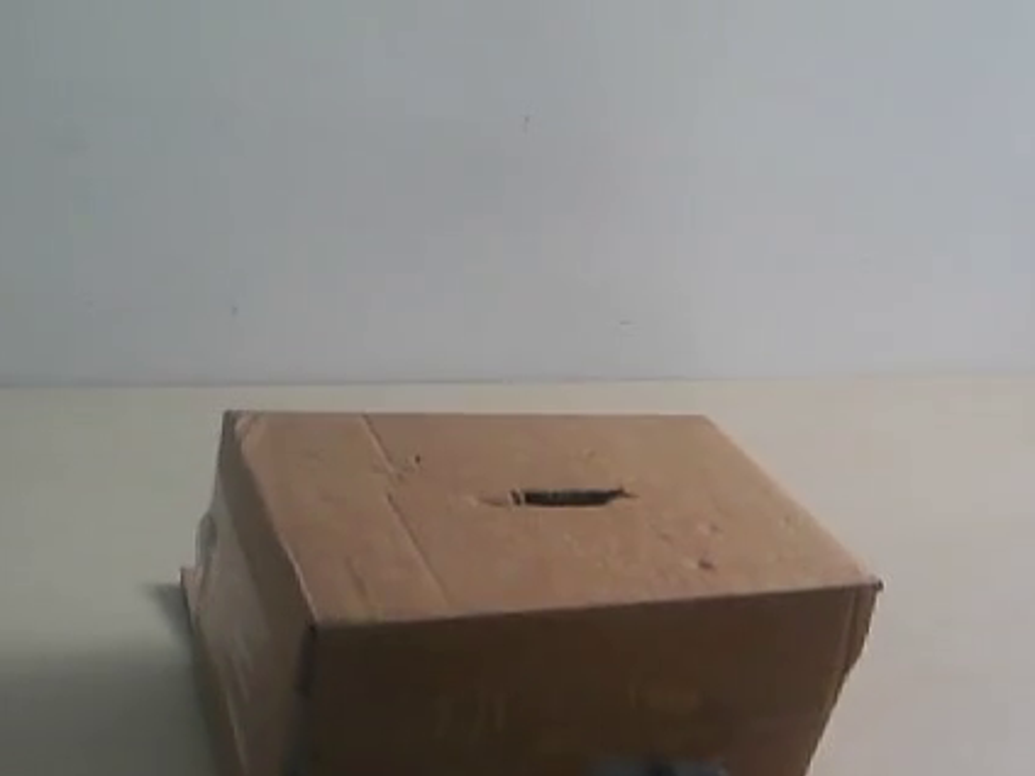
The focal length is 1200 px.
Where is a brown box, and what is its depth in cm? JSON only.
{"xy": [450, 608], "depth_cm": 33.3}
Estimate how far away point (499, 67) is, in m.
0.66
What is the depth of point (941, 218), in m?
0.86
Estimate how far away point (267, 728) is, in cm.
34.6
